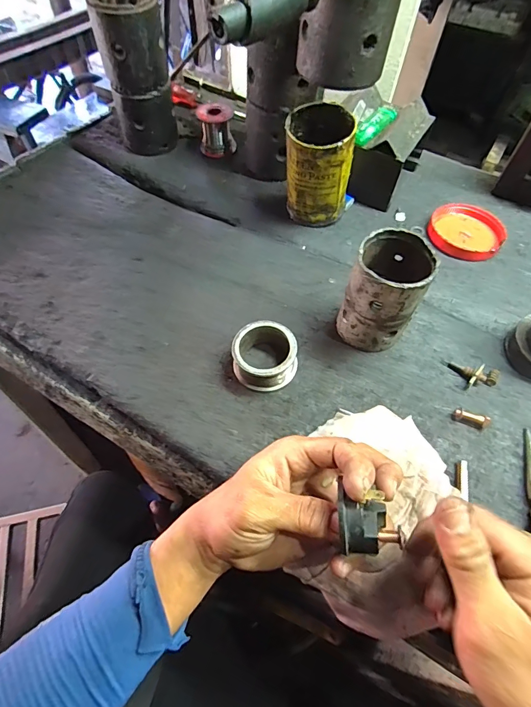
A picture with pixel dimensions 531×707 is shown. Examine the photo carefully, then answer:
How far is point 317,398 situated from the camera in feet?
1.234

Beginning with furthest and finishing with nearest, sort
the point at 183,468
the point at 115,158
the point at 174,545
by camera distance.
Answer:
the point at 115,158
the point at 183,468
the point at 174,545

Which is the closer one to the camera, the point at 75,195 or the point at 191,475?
the point at 191,475

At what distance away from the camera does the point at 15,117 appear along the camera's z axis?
72.50 inches

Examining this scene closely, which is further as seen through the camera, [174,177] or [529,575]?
[174,177]

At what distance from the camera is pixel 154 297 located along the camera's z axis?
0.445 meters

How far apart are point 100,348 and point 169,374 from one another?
7.9cm

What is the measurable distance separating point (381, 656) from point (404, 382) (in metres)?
0.461

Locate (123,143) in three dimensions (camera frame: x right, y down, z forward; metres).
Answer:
(-0.214, -0.318, 0.587)

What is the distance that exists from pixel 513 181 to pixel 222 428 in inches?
19.79

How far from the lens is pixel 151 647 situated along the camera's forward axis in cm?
27.1

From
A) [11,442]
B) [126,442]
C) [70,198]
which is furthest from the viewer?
[11,442]

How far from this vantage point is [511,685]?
18.2 centimetres

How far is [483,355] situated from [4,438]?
1326mm

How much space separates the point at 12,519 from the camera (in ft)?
2.855

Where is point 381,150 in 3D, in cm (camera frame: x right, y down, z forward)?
(13.8, -24.3, 46.4)

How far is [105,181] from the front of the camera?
21.32 inches

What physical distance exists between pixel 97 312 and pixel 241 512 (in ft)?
0.940

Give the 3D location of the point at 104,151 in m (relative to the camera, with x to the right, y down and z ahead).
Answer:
(-0.240, -0.302, 0.580)

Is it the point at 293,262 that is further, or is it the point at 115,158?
the point at 115,158

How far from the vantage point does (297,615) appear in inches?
25.30

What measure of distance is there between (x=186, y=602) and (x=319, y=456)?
0.491 feet

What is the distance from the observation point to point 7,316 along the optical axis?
16.58 inches
